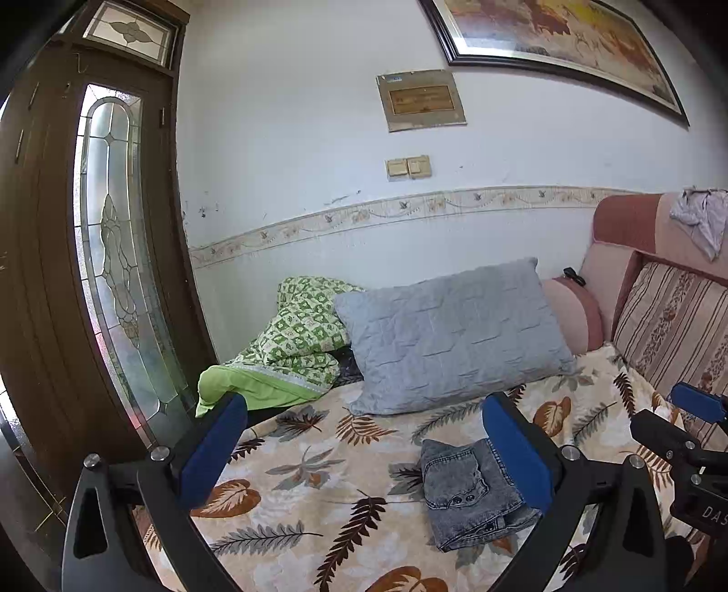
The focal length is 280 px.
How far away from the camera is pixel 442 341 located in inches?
29.16

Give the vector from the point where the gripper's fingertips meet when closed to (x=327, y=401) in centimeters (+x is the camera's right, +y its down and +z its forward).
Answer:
(-10.3, 22.7, 66.3)

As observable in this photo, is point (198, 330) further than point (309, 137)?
Yes

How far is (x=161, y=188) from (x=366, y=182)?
0.95 m

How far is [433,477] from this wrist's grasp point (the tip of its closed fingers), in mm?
417

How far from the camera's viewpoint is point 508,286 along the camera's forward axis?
2.502 feet

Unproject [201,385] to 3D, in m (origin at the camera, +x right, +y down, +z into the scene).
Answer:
(-0.463, 0.207, 0.687)

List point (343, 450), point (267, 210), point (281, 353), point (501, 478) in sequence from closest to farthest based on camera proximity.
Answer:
point (501, 478), point (343, 450), point (281, 353), point (267, 210)

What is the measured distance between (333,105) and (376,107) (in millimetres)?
187

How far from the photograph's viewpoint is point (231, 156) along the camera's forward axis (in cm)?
106.7

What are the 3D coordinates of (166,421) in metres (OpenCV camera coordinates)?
(-0.822, 0.453, 0.893)

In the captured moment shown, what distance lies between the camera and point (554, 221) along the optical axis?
94.6 centimetres

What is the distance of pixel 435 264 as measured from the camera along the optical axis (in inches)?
42.52

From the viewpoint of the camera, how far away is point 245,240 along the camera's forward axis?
117.7 centimetres

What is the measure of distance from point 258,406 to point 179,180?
1198mm

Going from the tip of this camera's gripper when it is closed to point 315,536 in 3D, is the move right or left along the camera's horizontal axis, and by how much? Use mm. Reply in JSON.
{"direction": "left", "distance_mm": 80}

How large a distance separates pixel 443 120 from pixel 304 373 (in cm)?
109.3

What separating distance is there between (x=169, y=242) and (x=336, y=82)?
3.393ft

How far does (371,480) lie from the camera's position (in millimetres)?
494

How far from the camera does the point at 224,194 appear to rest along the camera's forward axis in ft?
3.70

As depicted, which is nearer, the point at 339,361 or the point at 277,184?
the point at 339,361

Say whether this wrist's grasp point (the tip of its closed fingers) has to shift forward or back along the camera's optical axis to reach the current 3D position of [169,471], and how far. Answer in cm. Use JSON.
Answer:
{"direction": "back", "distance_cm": 7.2}

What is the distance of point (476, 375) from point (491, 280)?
29.6 centimetres

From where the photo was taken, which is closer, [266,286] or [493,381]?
[493,381]

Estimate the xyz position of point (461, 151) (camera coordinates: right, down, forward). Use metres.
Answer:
(0.397, -0.649, 0.943)

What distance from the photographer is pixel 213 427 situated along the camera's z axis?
82mm

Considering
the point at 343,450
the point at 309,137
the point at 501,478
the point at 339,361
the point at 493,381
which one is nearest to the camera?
the point at 501,478
